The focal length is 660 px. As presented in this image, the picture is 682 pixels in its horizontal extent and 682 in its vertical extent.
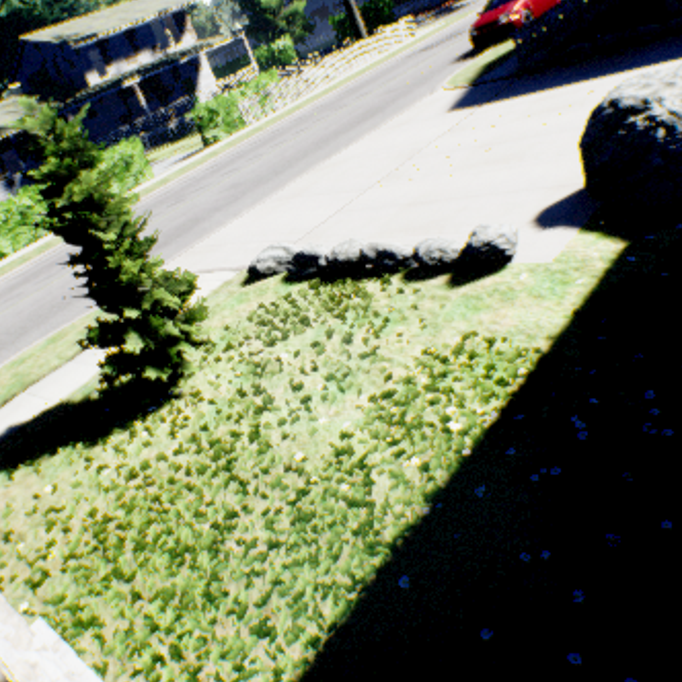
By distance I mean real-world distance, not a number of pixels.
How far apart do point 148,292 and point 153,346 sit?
2.05 feet

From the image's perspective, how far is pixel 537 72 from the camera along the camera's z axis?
16.1 m

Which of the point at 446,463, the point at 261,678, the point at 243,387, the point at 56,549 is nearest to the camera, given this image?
the point at 261,678

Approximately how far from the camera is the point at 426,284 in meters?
8.01

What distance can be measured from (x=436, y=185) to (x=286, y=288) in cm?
347

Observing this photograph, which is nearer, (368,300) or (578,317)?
(578,317)

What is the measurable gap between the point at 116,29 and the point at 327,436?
4412 centimetres

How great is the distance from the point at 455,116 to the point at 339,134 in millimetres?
4617

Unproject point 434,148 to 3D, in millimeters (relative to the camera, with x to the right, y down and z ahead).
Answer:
(1892, -4008, 13455)

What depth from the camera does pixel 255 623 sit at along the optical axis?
443 cm

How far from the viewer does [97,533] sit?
5.92m

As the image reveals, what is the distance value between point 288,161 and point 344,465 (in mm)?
14367

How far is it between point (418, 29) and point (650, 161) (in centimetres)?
3886

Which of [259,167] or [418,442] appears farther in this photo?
[259,167]

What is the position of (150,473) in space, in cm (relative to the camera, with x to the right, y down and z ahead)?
(-188, 127, 645)

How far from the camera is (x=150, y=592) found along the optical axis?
200 inches

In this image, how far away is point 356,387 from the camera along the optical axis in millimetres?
6564

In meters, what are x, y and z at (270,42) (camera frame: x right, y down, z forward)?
(-7.84, -33.28, 69.09)

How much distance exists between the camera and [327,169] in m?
15.2

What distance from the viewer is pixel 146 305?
24.0 feet

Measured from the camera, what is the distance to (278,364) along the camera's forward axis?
758 cm

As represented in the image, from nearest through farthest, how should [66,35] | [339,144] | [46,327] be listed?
[46,327]
[339,144]
[66,35]

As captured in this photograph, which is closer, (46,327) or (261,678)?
(261,678)
